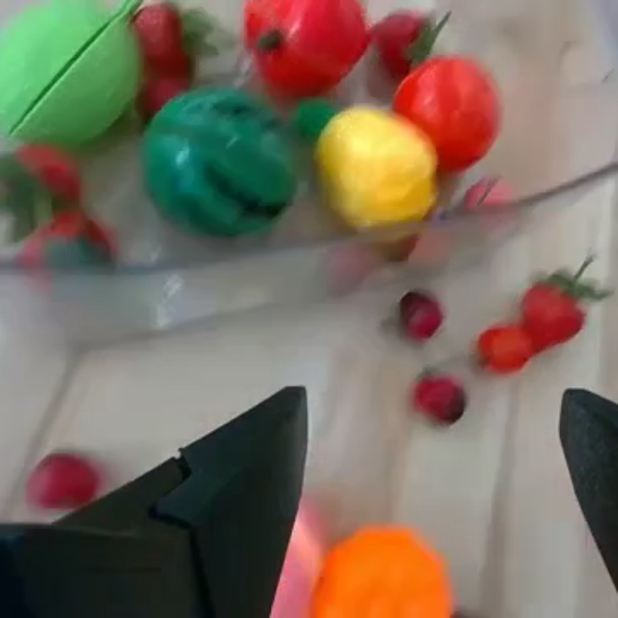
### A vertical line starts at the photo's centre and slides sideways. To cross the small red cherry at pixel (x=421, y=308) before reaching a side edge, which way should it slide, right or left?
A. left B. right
B.

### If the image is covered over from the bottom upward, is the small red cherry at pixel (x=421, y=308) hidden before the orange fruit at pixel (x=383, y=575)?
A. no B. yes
A.

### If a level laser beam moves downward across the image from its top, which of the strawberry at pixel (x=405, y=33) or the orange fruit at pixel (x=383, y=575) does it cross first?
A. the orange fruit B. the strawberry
B.

